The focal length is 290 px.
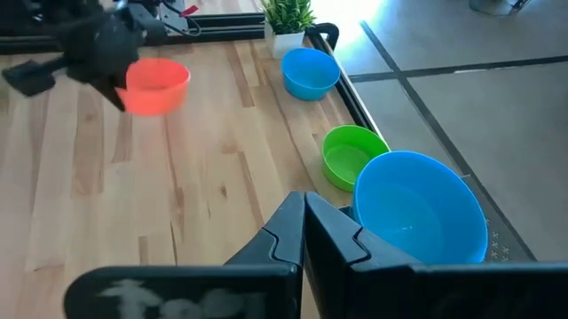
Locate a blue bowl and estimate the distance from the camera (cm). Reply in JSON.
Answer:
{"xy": [422, 208], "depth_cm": 29.7}

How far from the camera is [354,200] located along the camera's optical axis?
246 millimetres

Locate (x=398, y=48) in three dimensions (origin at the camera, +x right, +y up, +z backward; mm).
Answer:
(896, 857, -2236)

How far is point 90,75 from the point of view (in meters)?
0.340

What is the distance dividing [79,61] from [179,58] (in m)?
0.287

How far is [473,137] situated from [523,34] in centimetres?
162.0

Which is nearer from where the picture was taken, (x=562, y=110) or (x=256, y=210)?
(x=256, y=210)

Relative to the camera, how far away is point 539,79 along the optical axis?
2.263 meters

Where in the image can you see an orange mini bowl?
[159, 84]

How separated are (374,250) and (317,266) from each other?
0.028 m

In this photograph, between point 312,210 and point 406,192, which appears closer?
point 312,210

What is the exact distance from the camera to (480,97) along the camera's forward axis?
6.733 ft

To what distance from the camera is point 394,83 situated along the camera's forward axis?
1.995 m

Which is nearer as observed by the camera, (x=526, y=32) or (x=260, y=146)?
(x=260, y=146)

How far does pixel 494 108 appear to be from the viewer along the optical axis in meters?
2.001

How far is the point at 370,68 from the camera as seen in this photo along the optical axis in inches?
80.76

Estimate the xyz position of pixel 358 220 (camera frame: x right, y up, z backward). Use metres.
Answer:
(0.063, -0.051, -0.240)

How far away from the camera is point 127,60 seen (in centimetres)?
34.5

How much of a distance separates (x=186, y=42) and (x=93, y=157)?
0.320m
